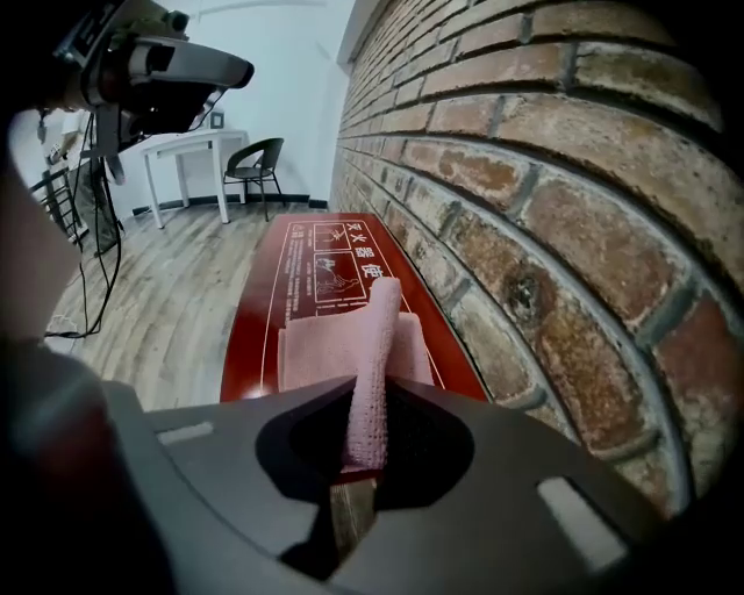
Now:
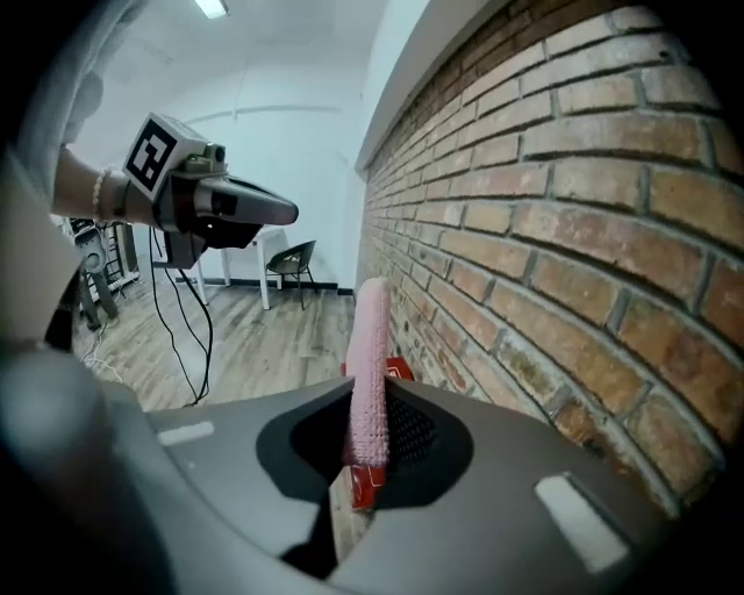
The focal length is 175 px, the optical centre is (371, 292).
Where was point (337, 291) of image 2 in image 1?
[309, 203]
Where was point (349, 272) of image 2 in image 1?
[323, 182]
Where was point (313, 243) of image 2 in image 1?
[279, 141]
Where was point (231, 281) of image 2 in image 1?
[190, 201]
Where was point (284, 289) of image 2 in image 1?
[247, 204]
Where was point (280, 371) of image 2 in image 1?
[234, 281]
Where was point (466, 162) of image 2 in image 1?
out of view
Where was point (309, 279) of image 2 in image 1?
[277, 190]
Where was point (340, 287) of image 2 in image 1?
[311, 199]
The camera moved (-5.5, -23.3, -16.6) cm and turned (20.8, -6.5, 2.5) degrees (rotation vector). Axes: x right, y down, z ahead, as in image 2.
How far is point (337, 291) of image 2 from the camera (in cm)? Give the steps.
Same point in image 1: (309, 203)
Lens distortion: too large to triangulate
Estimated depth ≈ 214.9 cm
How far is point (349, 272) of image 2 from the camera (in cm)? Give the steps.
Same point in image 1: (323, 182)
Lens distortion: too large to triangulate
Estimated depth ≈ 206.3 cm
